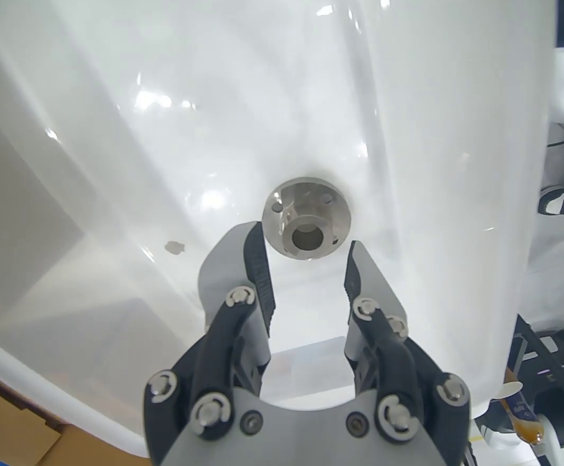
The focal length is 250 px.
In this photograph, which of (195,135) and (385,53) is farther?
(195,135)

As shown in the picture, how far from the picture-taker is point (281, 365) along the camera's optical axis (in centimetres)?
25.4

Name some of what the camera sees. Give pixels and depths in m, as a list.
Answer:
- flanged metal hub (307, 225): 0.142 m

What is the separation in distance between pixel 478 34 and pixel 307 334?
23.1cm

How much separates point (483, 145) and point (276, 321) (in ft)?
0.628

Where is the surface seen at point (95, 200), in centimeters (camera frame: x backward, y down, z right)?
(-15.7, -2.0, -11.5)

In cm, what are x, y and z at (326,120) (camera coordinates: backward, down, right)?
(-13.5, -5.9, 2.4)

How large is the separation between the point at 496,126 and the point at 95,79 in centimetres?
21.2

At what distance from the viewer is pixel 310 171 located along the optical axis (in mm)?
149

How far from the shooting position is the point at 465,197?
15.7 cm

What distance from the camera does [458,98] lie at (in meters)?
0.128

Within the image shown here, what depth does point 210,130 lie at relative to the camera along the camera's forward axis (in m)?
0.138

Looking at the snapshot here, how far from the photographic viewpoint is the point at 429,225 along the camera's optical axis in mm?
168

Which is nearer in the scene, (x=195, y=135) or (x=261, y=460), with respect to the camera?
(x=261, y=460)

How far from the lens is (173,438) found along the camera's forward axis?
59 mm

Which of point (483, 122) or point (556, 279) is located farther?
point (556, 279)

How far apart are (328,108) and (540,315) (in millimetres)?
1441

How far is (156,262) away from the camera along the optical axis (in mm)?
185
